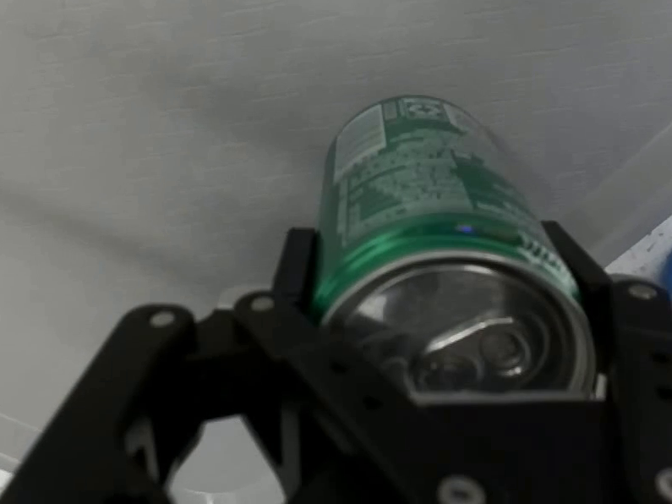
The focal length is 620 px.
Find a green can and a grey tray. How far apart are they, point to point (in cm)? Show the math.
Green can: pixel (450, 295), depth ~ 12.7 cm
Grey tray: pixel (70, 84), depth ~ 22.3 cm
Offset in the image plane ~ 13.0 cm
Depth offset = 22.3 - 12.7 = 9.6 cm
Total distance = sqrt(offset in the image plane**2 + depth offset**2) = sqrt(13.0**2 + 9.6**2) = 16.2 cm
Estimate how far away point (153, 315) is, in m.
0.119
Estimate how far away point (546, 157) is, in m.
0.236
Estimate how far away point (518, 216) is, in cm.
13.8
